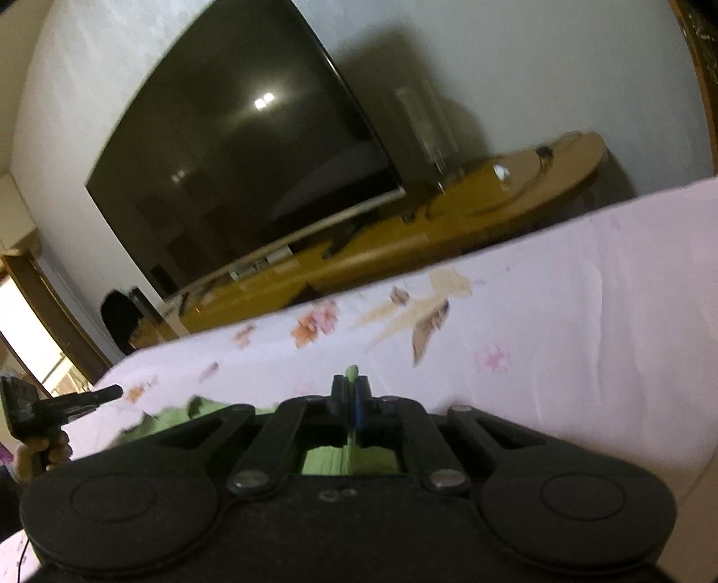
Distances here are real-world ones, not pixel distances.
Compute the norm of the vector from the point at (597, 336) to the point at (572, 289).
0.052 m
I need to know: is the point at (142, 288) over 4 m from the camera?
No
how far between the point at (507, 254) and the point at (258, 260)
0.840 m
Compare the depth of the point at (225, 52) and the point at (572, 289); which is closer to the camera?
The point at (572, 289)
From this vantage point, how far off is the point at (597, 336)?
0.166 m
